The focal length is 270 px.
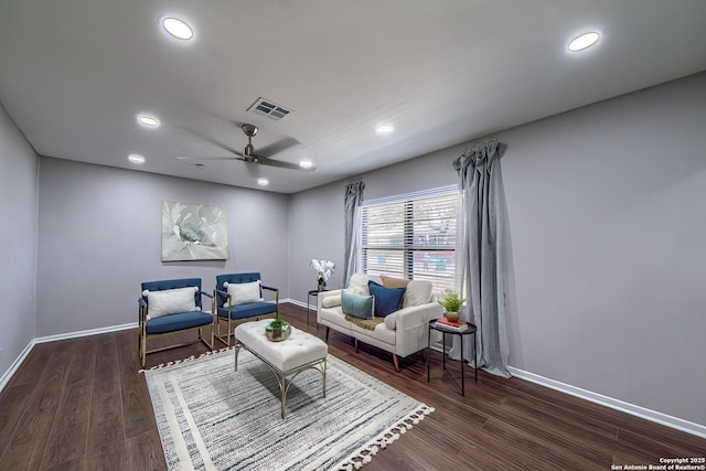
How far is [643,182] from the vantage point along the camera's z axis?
7.18 feet

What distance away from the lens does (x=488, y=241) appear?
9.75ft

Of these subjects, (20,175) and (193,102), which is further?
(20,175)

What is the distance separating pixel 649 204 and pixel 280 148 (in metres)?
3.69

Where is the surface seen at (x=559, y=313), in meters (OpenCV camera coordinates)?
(1.99, 0.75, 2.57)

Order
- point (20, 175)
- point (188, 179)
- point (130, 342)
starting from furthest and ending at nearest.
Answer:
point (188, 179) > point (130, 342) > point (20, 175)

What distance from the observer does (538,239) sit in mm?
2713

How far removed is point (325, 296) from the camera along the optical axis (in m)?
3.94

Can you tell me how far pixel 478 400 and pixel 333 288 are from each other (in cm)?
318

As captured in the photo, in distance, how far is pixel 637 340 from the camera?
219cm

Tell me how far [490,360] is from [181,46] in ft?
12.6

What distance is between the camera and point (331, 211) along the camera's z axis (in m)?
5.32

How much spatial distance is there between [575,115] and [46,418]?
521 centimetres

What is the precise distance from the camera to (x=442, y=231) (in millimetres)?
3584

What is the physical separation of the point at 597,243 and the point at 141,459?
12.7ft

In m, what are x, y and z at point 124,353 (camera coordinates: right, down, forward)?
(-2.89, 1.49, 3.38)

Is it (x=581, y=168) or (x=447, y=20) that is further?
(x=581, y=168)

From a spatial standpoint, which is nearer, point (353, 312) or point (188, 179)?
point (353, 312)

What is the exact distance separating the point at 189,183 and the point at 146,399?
12.5ft

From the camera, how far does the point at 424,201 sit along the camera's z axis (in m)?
3.84

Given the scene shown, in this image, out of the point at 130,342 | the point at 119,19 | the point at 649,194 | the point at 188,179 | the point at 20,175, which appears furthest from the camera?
the point at 188,179

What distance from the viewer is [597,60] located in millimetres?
1838

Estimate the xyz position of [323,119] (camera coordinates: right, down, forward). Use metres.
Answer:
(-0.30, -1.17, 2.70)
